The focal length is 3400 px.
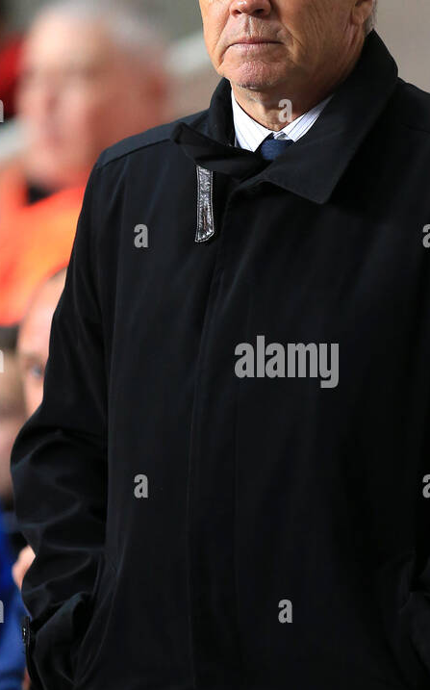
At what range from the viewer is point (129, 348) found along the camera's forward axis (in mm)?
3920

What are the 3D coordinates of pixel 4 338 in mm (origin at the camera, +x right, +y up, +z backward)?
(-387, 12, -6261)

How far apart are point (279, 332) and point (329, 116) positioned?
0.27 meters

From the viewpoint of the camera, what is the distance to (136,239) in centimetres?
403

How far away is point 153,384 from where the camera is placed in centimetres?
387

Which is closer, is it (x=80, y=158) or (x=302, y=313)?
(x=302, y=313)

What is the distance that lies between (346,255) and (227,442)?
246 mm

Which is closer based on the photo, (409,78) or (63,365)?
(63,365)

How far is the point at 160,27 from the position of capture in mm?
7459

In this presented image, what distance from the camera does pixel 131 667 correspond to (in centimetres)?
383

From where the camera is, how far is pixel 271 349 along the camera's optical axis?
3.70 meters

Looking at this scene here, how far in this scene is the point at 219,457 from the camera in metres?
3.75

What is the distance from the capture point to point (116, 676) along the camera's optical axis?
3.85m

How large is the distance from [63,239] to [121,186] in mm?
2668

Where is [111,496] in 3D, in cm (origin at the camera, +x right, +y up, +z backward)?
(-12, -18, -398)

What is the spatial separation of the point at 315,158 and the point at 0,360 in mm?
2513

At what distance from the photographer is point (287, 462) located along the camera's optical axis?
372 cm

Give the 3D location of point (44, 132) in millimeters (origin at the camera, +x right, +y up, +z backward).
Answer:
(-363, 454, -7284)

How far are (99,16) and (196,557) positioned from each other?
3.71 m

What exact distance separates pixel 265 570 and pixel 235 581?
4cm

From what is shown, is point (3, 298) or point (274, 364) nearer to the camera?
point (274, 364)
